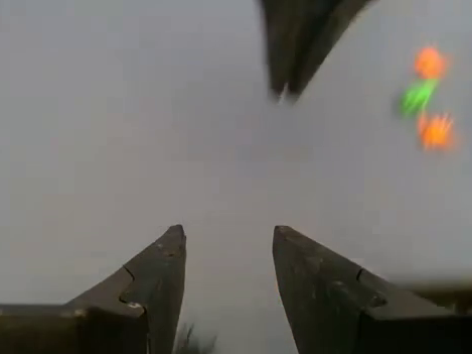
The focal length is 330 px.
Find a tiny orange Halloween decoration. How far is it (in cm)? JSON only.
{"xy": [430, 60], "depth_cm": 29.2}
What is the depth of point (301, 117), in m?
0.258
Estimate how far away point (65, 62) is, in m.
0.265
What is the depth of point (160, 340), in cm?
7.0
